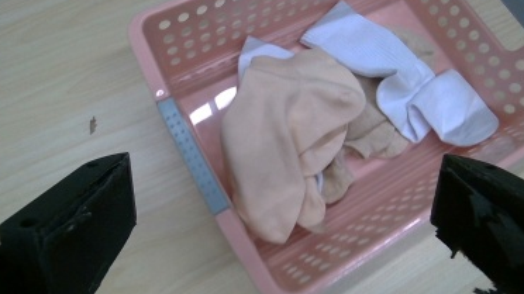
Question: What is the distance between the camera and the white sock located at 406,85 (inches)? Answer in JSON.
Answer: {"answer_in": 10.6}

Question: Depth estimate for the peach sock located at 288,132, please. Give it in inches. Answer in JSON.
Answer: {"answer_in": 8.9}

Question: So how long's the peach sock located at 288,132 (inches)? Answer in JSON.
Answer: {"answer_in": 6.0}

